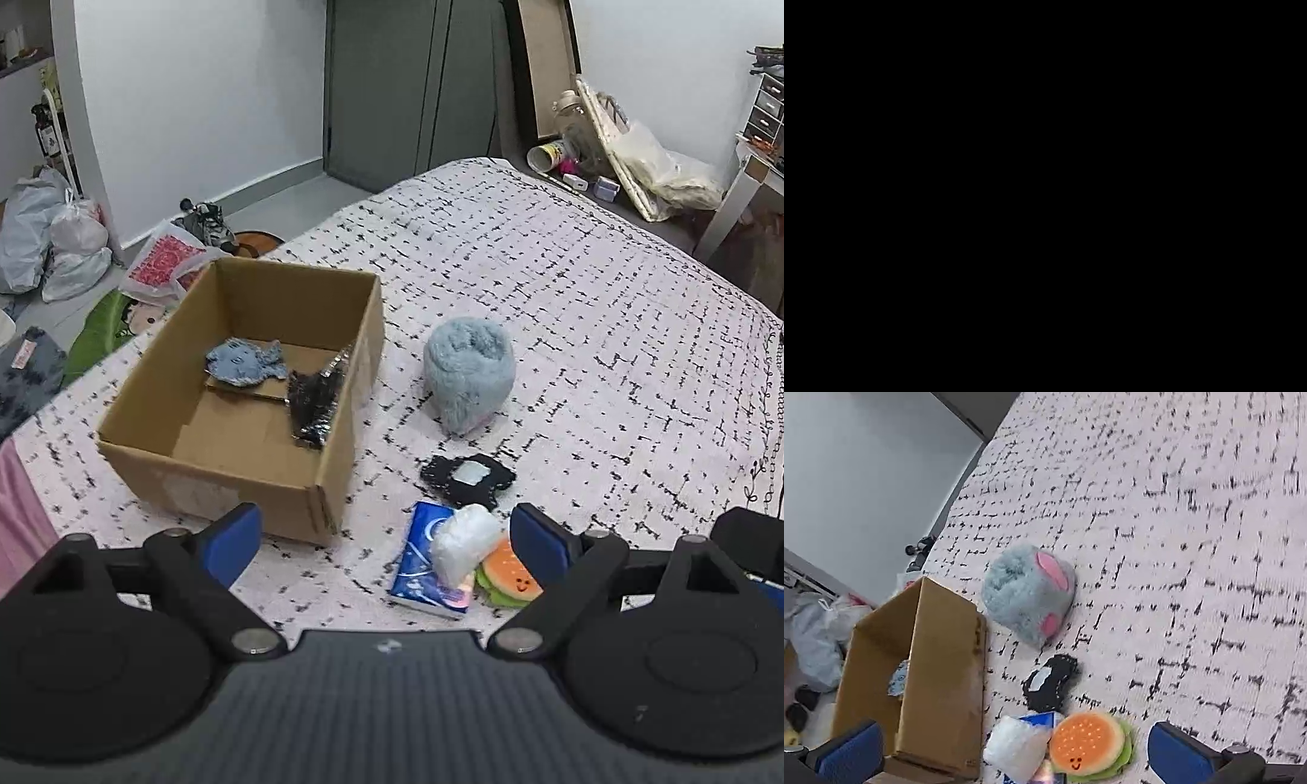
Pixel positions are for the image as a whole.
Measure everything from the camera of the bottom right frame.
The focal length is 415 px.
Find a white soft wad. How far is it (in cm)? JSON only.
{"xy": [1016, 746], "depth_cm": 27.6}
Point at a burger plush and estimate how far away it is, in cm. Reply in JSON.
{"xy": [1088, 744], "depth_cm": 26.4}
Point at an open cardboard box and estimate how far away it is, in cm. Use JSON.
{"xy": [930, 680], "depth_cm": 36.3}
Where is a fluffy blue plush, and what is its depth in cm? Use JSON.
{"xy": [1027, 596], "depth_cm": 35.7}
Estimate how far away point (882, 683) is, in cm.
49.2
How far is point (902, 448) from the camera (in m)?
1.503
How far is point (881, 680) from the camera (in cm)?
49.2
